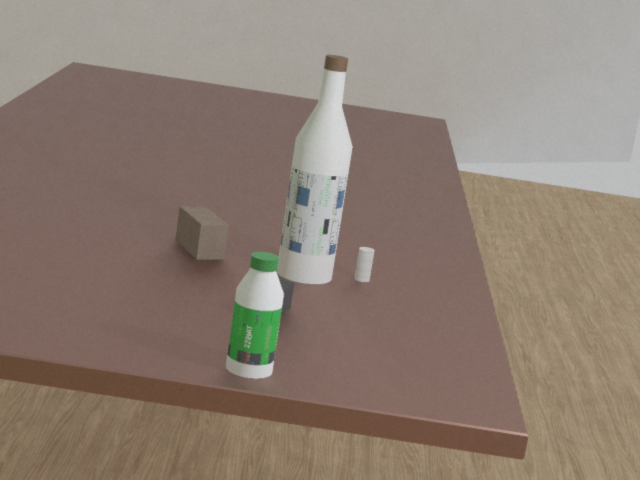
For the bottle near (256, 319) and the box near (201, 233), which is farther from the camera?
the box
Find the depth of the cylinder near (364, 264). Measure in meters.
1.86 m
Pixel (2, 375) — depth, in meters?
1.44 m
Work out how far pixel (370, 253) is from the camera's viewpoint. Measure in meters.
1.86 m
